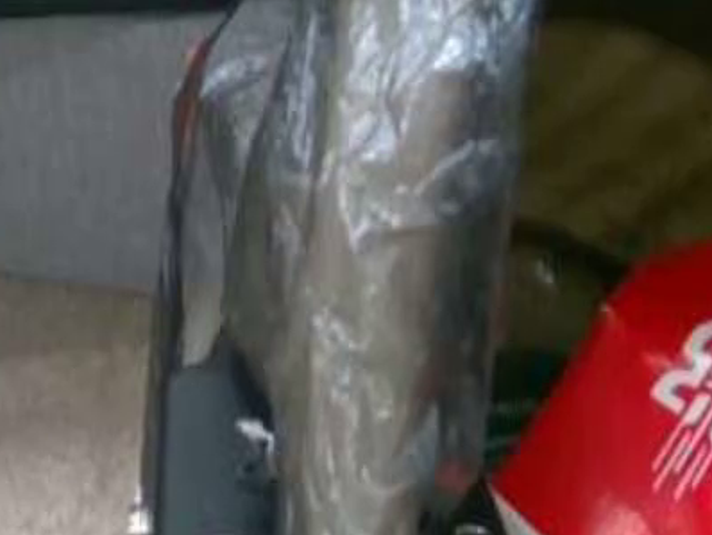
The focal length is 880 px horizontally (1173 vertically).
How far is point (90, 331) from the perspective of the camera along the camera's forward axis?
1.682ft

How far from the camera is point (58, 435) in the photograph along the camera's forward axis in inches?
18.03

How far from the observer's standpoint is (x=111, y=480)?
1.471 ft

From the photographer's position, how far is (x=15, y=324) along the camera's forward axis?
50.5cm

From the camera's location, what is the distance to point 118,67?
1.532ft

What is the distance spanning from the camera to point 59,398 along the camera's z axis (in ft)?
1.559

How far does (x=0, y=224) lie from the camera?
525 mm
